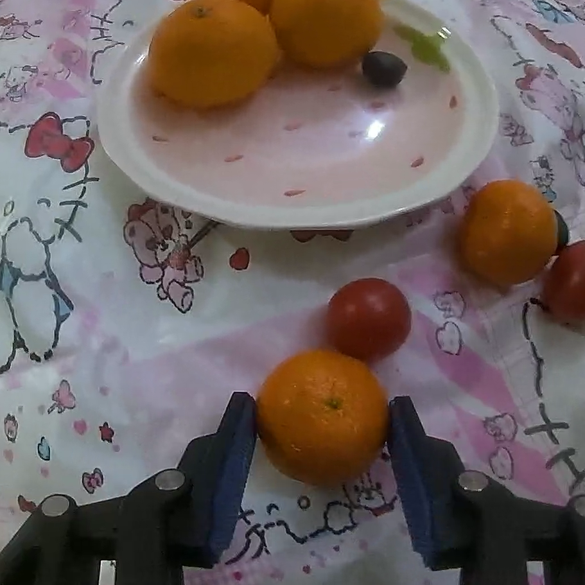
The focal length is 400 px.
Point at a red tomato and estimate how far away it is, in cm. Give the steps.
Location: (368, 312)
Endpoints: (327, 319), (411, 319)
Span in pixels = 411 - 327 = 84 px
True span ~ 2.9 cm
Depth = focal length * true span / span in pixels = 400 * 2.9 / 84 = 13.8 cm
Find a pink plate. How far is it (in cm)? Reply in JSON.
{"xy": [322, 149], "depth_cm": 17.8}
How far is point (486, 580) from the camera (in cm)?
4.8
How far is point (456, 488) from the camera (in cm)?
7.4
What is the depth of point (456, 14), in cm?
21.0
